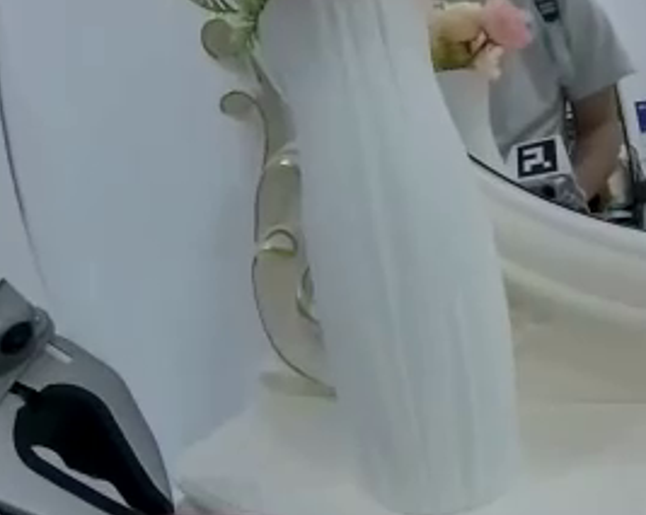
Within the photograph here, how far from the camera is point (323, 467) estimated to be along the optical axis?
0.657 ft

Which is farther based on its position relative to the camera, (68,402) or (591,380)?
(591,380)

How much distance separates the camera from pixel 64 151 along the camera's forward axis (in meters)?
0.624

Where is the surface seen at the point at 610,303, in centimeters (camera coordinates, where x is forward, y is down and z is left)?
(16.2, 1.7, -15.2)

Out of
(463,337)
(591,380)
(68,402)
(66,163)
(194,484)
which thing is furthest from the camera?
(66,163)

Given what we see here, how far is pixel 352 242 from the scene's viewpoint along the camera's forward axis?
14.6 cm

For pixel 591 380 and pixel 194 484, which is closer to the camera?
pixel 591 380

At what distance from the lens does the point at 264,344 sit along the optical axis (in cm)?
32.6

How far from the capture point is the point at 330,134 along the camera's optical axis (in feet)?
0.486

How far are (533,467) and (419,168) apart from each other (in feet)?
0.512

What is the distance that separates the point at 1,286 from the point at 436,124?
199 millimetres

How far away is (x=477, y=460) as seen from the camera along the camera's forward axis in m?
0.133

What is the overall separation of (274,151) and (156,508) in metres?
0.250

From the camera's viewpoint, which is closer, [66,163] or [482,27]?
[482,27]

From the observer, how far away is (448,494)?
132mm

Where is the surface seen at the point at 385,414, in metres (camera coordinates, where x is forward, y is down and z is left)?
(0.142, 0.066, -0.027)

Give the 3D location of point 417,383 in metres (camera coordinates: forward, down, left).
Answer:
(0.136, 0.049, -0.038)

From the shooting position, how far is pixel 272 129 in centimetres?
27.5

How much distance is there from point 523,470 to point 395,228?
0.456 ft

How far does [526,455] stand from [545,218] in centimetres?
12.9

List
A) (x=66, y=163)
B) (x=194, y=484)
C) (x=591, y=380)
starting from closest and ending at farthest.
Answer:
(x=591, y=380) < (x=194, y=484) < (x=66, y=163)

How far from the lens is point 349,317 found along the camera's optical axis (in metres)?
0.151

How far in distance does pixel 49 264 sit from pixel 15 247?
98 mm
